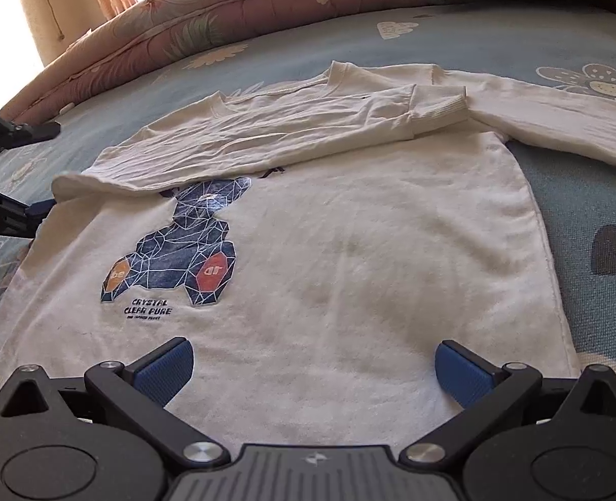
Estimate, in the real 3D scene, the distance from the white long-sleeved sweatshirt at (379, 262) to the spot at (37, 59). Give it in cm. Roughly is fine. -> 272
checking depth order, the spot at (438, 342) or the rolled pink floral quilt at (226, 8) nearer the camera? -> spot at (438, 342)
Say how much deeper the white long-sleeved sweatshirt at (379, 262) sits than the spot at (523, 403). Give it in cm. Roughly is fine. -> 11
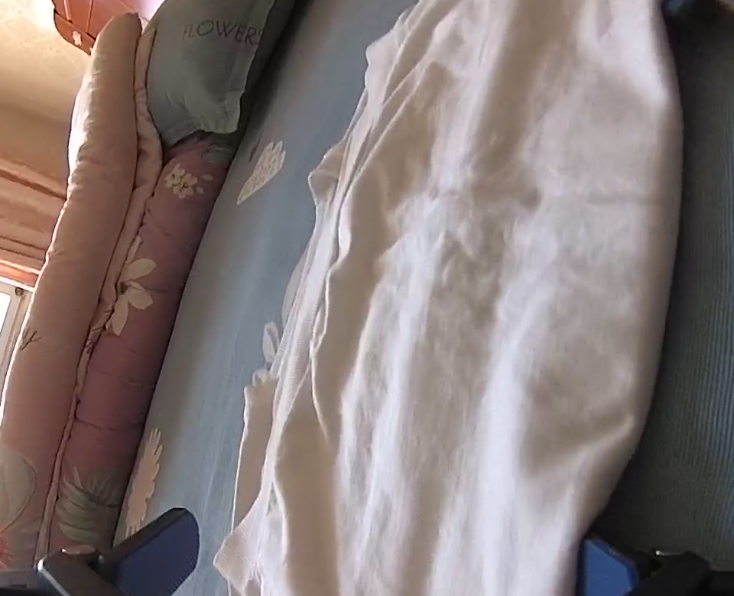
Estimate, in the real 3D scene, the distance from the spot at (569, 395) to the white garment at (481, 295). Give it in cm. Roughly is fine. -> 6
checking depth order, the pillow at (221, 43) or the white garment at (481, 295) nearer the camera? -> white garment
Say how much deeper the spot at (161, 398) sits than the spot at (569, 395). Give it in cm. Roughly is fine. -> 55
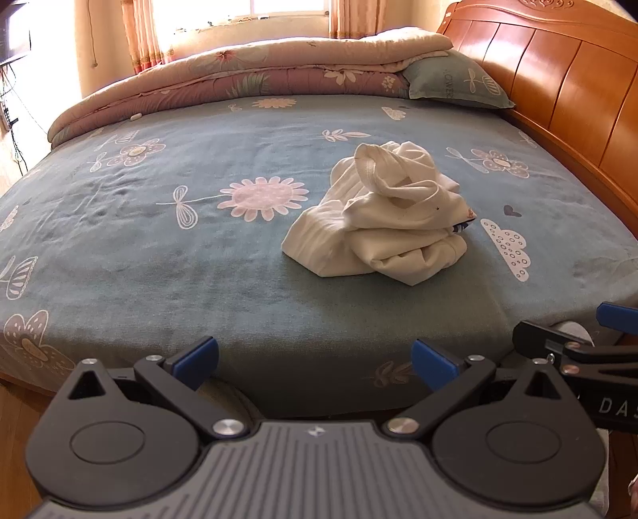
Estimate, in the real 3D scene, the distance from the spot at (512, 131) to the blue bedsheet at (159, 248). Give it in cm. Roughly is fine. -> 112
checking depth order, the blue bedsheet at (159, 248) or the spot at (512, 131) nearer the camera? -> blue bedsheet at (159, 248)
